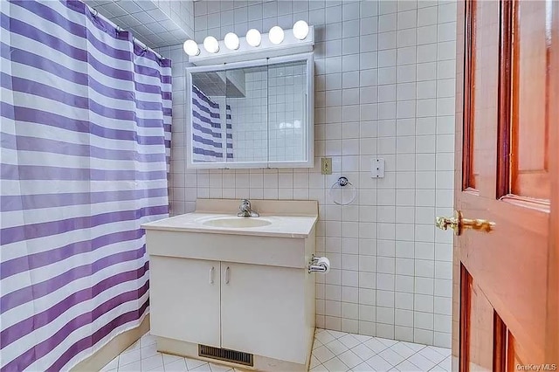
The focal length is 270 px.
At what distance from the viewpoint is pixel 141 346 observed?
157 centimetres

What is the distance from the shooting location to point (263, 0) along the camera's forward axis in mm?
1755

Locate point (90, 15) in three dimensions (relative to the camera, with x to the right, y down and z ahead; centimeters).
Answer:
(-90, -81, 129)

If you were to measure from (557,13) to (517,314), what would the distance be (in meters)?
0.40

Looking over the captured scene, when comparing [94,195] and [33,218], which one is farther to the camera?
[94,195]

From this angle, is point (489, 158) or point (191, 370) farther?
point (191, 370)

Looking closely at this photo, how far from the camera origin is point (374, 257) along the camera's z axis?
163 centimetres

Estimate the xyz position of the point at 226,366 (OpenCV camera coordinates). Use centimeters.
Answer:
(-27, 93, 141)

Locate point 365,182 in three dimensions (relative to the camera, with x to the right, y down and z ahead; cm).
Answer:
(51, -2, 162)

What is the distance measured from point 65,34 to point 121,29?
544mm

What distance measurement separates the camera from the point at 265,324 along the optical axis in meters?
1.30

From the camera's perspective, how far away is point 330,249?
1.69 metres

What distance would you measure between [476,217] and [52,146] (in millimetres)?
1474

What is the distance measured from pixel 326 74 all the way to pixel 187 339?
1680 millimetres

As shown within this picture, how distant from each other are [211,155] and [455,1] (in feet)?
5.38

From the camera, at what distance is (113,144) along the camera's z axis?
143 centimetres

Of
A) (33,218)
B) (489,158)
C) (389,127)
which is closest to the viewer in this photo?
(489,158)

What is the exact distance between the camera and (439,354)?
149 cm

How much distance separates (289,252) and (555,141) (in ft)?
3.35

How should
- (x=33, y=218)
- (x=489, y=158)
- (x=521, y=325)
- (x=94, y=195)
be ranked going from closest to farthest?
1. (x=521, y=325)
2. (x=489, y=158)
3. (x=33, y=218)
4. (x=94, y=195)

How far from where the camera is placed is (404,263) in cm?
159

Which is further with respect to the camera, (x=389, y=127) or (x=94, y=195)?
(x=389, y=127)

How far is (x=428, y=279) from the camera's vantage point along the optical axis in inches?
61.3
